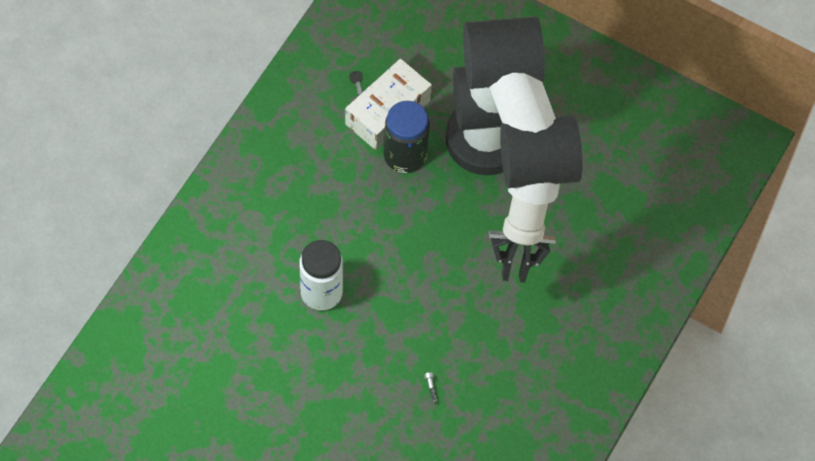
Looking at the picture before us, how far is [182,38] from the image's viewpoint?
4.811m

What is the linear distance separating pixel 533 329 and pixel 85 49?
5.162 ft

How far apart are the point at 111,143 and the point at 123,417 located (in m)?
1.275

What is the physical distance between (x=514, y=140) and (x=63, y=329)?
1.459 meters

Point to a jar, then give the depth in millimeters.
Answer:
(321, 275), 3494 millimeters

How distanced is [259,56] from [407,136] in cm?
125.1

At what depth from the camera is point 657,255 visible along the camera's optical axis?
3.674m

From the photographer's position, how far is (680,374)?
4.516m

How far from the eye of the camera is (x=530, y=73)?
3.381 m

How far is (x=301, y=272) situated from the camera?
3.525 metres

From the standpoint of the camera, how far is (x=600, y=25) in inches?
150.85

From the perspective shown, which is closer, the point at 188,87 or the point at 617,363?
the point at 617,363

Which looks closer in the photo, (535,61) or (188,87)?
(535,61)

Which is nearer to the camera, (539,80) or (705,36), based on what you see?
(539,80)

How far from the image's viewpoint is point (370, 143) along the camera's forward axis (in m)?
3.738

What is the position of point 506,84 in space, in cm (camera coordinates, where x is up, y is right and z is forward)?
(21.9, 14.7, 338.0)

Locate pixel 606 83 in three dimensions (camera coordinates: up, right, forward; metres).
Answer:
(0.249, 0.336, 3.809)

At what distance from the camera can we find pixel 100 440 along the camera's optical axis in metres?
3.511
